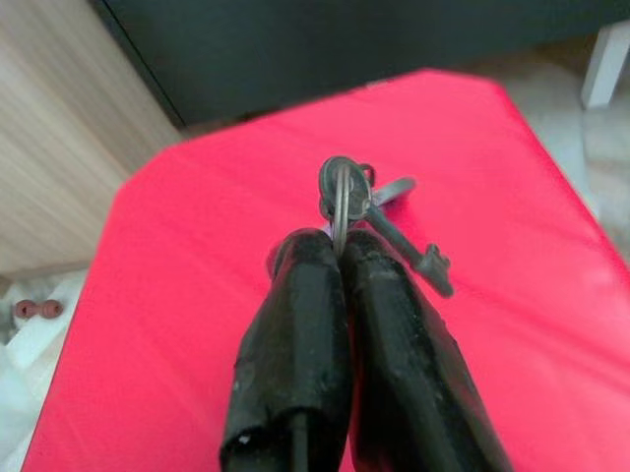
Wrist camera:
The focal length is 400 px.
What depth would a depth sensor at the camera report for the spot at (176, 390)?
[a] 16cm [b] 2cm [c] 4cm [d] 8cm
a
What depth would a depth sensor at the camera report for the spot at (281, 153)?
[a] 12cm [b] 24cm
b
What depth would a depth sensor at the camera report for the spot at (140, 42)?
[a] 34cm [b] 59cm
b
What depth would a depth sensor at the camera report for the spot at (33, 152)?
[a] 115cm [b] 56cm [c] 27cm
b
What depth would a depth sensor at the camera report for the spot at (370, 253)?
[a] 8cm [b] 11cm [c] 16cm [d] 5cm
a
